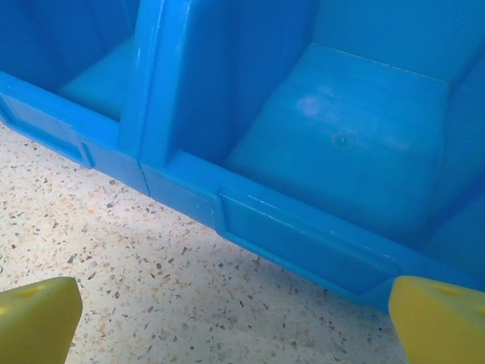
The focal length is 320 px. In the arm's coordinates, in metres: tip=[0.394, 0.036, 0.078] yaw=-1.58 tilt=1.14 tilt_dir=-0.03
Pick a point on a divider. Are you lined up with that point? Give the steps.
Divider: at (172, 76)
Where the gripper would land if lowered straight down: (228, 341)
Gap right in the image ≈ -0.025 m
Gap up in the image ≈ 0.075 m
Image right, in the arm's axes = (cos(yaw), sin(yaw)) = (cos(-1.58), sin(-1.58)) = (-0.009, -1.000)
Image up, in the arm's axes = (-sin(yaw), cos(yaw)) = (1.000, -0.009)
Move = gap right × image right + gap up × image up = -0.025 × (-0.009, -1.000) + 0.075 × (1.000, -0.009) = (0.075, 0.024) m
New position = tip + move = (0.394, 0.036) + (0.075, 0.024) = (0.469, 0.060) m
Length of the move = √(0.075² + 0.024²) = 0.079 m
Lined up (within 0.02 m)? 0.079 ≥ 0.02, so no
